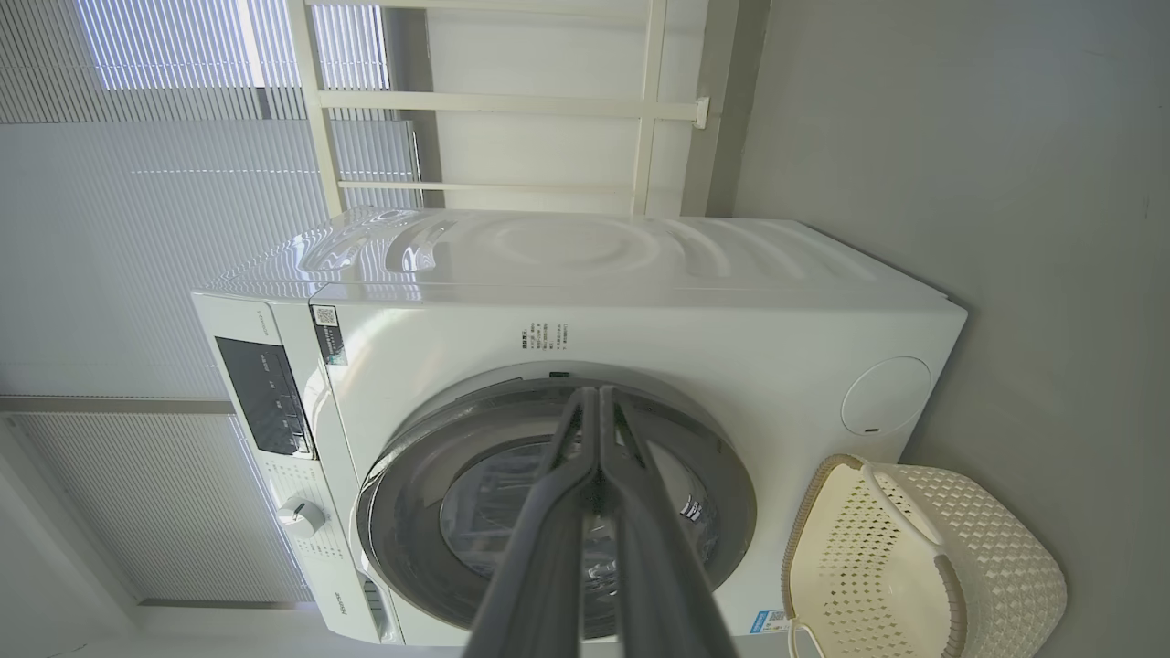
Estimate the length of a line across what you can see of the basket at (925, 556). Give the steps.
Actual size ≈ 27.5 cm
Edges: (785, 556), (1050, 556)
Size in the image = 1050 − 785 = 265 px
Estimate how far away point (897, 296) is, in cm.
45.9
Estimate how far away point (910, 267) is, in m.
0.553
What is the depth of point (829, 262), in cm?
53.8
